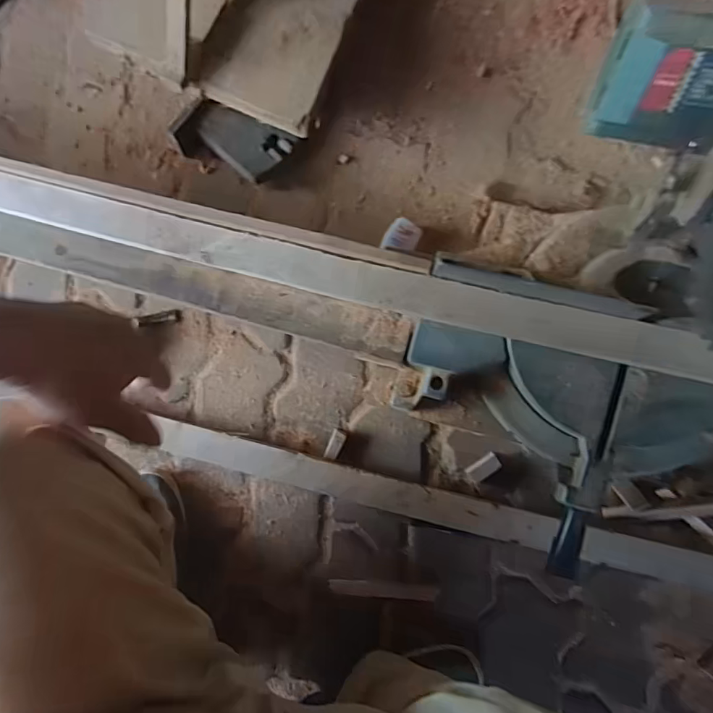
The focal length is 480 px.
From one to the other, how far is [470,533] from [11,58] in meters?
0.977

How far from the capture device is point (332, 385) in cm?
67.5

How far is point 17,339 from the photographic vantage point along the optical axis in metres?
0.276

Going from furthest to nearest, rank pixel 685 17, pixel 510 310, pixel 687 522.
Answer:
pixel 687 522 → pixel 510 310 → pixel 685 17

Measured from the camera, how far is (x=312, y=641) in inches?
24.52

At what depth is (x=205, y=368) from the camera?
673 millimetres

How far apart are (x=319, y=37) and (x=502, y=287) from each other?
383mm

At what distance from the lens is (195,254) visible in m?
0.567

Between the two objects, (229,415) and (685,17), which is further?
(229,415)

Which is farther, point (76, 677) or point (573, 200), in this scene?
point (573, 200)

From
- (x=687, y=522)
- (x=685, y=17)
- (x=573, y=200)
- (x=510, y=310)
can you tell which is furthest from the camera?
(x=573, y=200)

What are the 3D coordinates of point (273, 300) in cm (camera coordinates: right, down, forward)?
(-10.2, -6.4, 57.6)

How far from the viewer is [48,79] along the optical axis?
2.389 feet

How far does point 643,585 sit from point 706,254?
1.357 feet

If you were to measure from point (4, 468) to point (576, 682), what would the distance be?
694 millimetres

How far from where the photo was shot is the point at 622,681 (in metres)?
0.614

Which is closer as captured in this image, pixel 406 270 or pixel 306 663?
pixel 406 270

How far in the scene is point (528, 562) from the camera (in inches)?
25.12

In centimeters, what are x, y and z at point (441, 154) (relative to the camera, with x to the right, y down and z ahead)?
(10.7, -26.9, 70.8)

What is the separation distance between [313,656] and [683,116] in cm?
71.7

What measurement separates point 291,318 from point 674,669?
635 mm

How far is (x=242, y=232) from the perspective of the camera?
1.855ft

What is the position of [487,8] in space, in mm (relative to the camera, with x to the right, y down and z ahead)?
(164, -452, 715)
